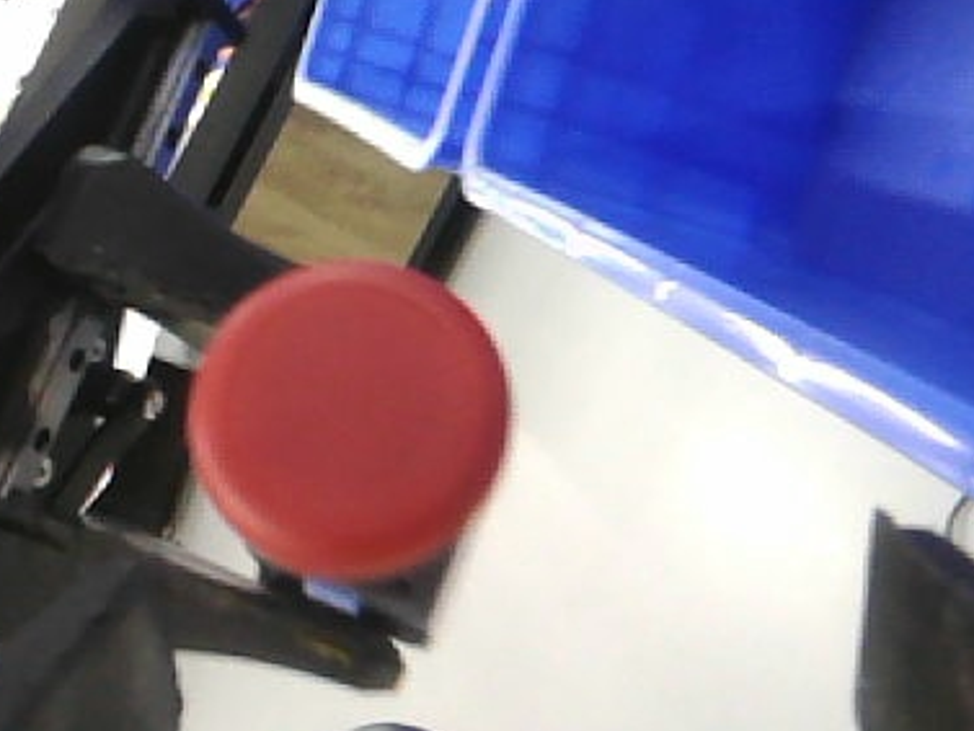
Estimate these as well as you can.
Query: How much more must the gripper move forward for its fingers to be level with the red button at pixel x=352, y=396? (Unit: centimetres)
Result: 3.7 cm.
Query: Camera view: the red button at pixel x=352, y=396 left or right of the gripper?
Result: Left.
